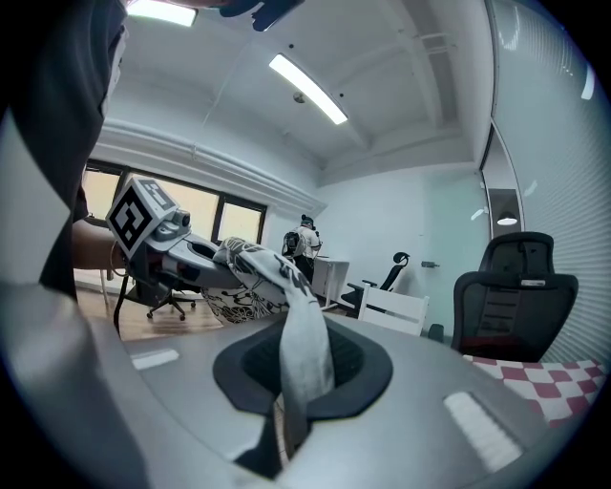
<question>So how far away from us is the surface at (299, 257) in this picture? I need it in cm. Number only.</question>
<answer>200.1</answer>
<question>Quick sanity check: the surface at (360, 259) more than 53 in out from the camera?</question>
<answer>yes</answer>
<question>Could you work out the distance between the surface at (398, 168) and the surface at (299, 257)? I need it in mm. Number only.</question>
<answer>2122</answer>
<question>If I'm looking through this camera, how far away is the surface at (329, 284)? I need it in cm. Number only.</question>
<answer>230.0</answer>
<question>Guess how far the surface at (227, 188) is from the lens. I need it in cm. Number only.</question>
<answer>216.1</answer>
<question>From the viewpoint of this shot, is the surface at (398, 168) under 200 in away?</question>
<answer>yes</answer>
